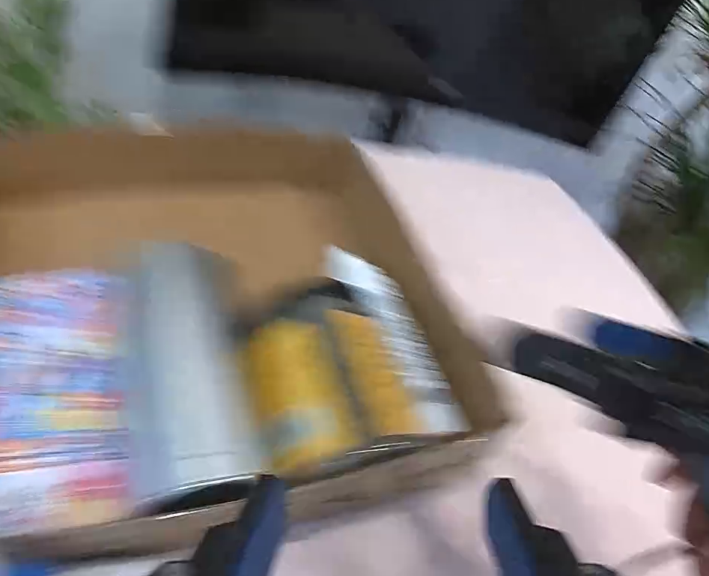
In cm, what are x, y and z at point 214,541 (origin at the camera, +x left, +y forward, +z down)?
(3.0, 8.1, 5.0)

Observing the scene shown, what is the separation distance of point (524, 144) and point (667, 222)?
47.4cm

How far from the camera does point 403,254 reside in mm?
406

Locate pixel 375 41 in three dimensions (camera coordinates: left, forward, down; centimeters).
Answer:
(-3.2, 78.1, -46.7)

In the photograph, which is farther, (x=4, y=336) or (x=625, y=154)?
(x=625, y=154)

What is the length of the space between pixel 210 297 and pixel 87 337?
87 mm

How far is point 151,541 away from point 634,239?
4.713ft

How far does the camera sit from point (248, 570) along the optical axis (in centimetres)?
7.9

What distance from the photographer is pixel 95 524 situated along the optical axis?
16.2cm

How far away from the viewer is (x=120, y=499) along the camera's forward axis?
0.19m

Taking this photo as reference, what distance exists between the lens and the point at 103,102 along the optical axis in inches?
36.14

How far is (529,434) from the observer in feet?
1.22

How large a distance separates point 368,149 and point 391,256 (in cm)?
31.2

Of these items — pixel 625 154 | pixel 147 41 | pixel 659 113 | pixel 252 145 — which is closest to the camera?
pixel 252 145

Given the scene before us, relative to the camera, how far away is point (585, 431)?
39.6cm

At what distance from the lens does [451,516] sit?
295 millimetres

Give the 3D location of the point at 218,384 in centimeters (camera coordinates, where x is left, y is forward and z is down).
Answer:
(7.1, 23.0, 4.9)

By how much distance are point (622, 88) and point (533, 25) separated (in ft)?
1.12

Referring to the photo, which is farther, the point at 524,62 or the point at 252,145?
the point at 524,62

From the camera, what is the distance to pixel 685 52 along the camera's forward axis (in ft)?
3.09

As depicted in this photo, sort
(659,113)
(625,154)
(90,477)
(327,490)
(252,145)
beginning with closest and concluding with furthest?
1. (90,477)
2. (327,490)
3. (252,145)
4. (659,113)
5. (625,154)

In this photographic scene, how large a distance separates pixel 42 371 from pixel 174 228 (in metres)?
0.21

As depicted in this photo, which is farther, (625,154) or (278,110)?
(625,154)
